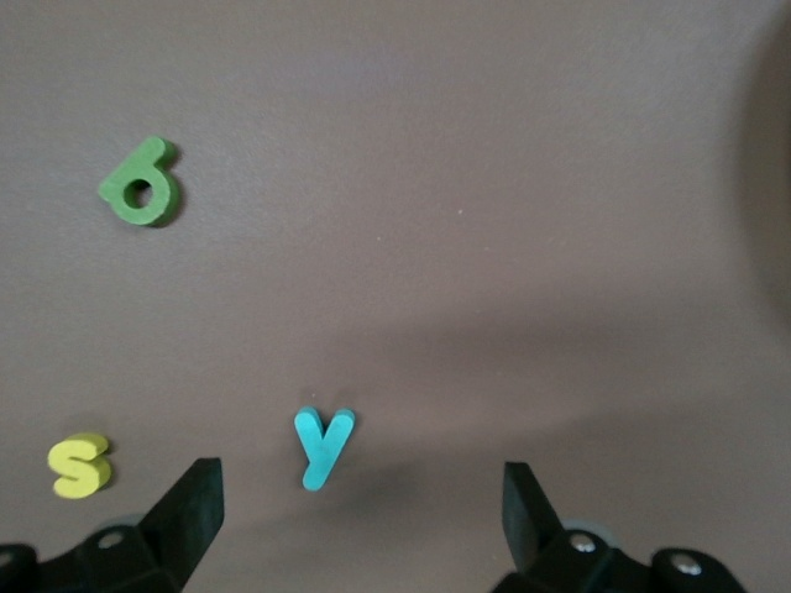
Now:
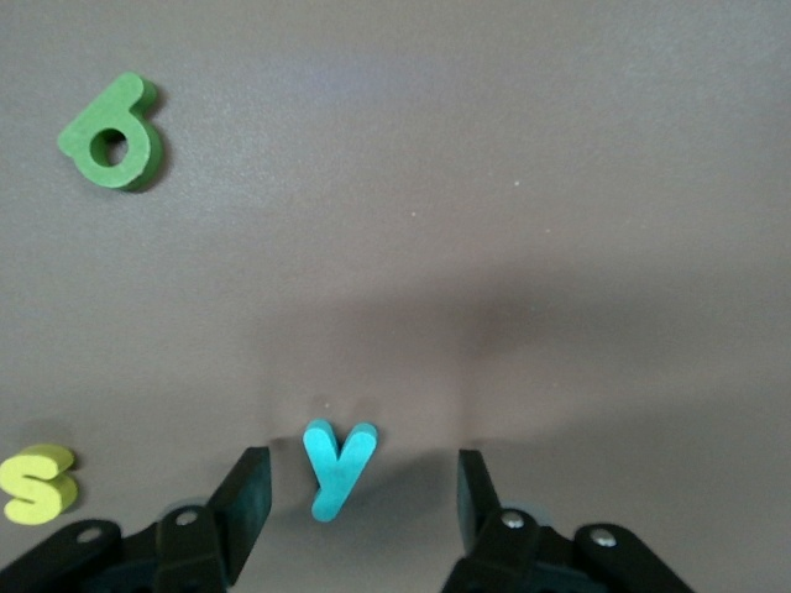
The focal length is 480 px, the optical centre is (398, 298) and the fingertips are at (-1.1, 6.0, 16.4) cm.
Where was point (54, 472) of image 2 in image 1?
[94, 454]
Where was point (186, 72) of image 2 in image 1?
[196, 133]
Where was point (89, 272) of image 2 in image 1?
[121, 292]
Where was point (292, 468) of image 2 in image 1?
[287, 445]
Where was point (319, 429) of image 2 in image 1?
[307, 414]
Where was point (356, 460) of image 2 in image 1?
[337, 439]
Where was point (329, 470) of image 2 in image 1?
[315, 447]
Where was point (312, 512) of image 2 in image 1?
[303, 482]
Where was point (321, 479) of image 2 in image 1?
[310, 455]
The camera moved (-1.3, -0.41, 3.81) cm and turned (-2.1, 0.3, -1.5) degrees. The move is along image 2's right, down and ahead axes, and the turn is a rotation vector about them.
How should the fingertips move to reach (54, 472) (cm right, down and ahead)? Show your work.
Match in image 1: (94, 454)
Lens distortion: small
With the camera's turn undone = (94, 454) rotated by (2.1, -0.3, 1.5) degrees = (90, 427)
Shift in y = 427 - 472 = -45 px
Pixels from centre = 427 - 298 = 129 px
Depth = (focal length × move down - pixels from centre × move ahead) / shift = (480 × (-0.41) - 129 × 3.81) / (-45) = (-196.8 - 491.49) / (-45) = -688.29 / (-45) = 15.3 cm
Right of the camera = (x - centre x) × depth / focal length = (54 - 398) × 15.3 / 480 = -11.0 cm
Down from the camera = (y - centre y) × depth / focal length = (472 - 298) × 15.3 / 480 = 5.5 cm
From the fingertips = (right, down, depth) - fingertips = (-11.0, 5.5, 15.3) - (-1.1, 6.0, 16.4) = (-9.9, -0.5, -1.1) cm
Between the fingers? no
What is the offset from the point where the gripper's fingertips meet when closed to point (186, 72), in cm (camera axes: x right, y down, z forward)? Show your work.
Match in image 1: (196, 133)
Lens distortion: small
With the camera's turn undone = (196, 133) rotated by (2.1, -0.3, 1.5) degrees = (195, 107)
Shift in y = 107 - 72 = 35 px
Pixels from centre = 107 - 298 = -191 px
Depth = (focal length × move down - pixels from centre × move ahead) / shift = (480 × (-0.41) - (-191) × 3.81) / 35 = (-196.8 - (-727.71)) / 35 = 530.91 / 35 = 15.2 cm
Right of the camera ≈ -6.8 cm
Down from the camera ≈ -7.3 cm
From the fingertips = (right, down, depth) - fingertips = (-6.8, -7.3, 15.2) - (-1.1, 6.0, 16.4) = (-5.7, -13.3, -1.2) cm
Between the fingers? no
